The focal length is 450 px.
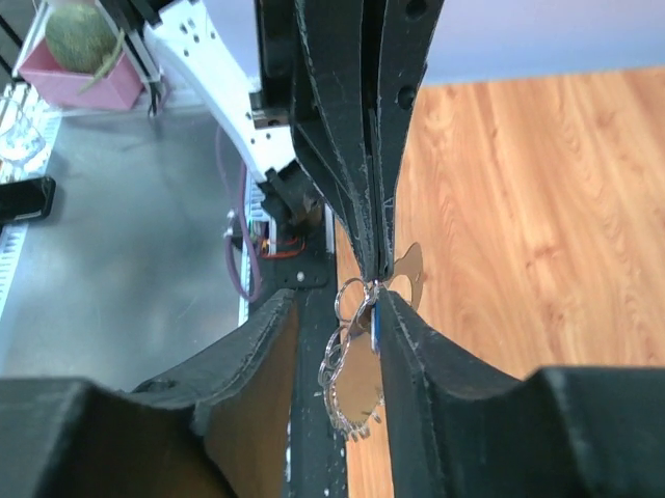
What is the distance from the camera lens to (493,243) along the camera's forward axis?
0.61 metres

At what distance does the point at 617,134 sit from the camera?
0.67m

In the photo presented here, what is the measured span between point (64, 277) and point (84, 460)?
2.298 feet

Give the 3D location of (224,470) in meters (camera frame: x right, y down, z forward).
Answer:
(-0.016, 0.033, 0.066)

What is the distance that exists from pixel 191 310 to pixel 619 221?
59.9cm

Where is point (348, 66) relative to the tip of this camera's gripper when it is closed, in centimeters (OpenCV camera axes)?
(1.0, -8.1, 0.7)

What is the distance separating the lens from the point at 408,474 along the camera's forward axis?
93 millimetres

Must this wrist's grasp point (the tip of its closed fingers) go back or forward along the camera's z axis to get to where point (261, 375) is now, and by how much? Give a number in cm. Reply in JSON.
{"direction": "back", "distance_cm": 5.7}

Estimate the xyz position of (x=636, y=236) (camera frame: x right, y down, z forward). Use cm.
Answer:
(41.4, -1.8, 59.7)

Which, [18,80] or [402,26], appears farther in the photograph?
[18,80]

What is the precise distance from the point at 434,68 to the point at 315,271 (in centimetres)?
43.2

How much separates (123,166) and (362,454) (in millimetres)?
564

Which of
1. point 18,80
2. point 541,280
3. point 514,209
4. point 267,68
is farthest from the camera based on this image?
point 18,80

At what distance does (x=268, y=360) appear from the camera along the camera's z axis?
0.10 meters

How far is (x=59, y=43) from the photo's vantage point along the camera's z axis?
71.0 centimetres

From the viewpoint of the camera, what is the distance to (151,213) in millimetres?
674

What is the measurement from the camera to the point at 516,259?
596 millimetres

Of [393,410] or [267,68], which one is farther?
[267,68]

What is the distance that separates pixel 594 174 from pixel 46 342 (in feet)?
2.63

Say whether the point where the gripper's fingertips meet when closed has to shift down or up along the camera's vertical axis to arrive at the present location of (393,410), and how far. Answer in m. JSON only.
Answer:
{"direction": "down", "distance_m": 0.025}

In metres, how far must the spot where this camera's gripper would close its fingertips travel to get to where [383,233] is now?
0.05

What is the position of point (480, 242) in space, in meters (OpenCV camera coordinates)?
(0.204, -0.009, 0.612)

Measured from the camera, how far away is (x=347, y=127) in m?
0.17

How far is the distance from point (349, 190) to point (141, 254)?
0.53 m

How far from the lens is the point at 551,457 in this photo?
0.121 ft

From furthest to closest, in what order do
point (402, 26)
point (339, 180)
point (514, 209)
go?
point (514, 209)
point (339, 180)
point (402, 26)

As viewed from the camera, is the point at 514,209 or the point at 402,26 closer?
the point at 402,26
